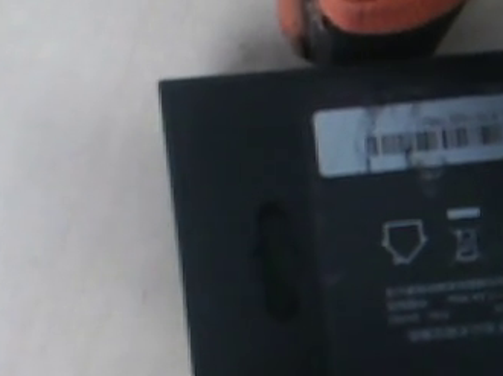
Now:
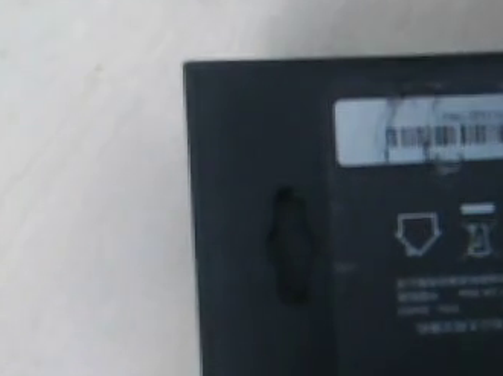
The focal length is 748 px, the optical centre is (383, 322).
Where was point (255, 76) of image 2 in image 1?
moved
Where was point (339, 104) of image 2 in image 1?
moved
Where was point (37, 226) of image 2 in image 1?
out of view
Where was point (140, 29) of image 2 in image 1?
out of view
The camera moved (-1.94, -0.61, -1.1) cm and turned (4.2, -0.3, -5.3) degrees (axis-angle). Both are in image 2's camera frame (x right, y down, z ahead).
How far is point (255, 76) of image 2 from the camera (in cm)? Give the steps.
In image 1: it moved, so can't triangulate
Estimated depth ≈ 9.6 cm
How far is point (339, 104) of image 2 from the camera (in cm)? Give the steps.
In image 1: it moved, so can't triangulate
Estimated depth ≈ 9.7 cm
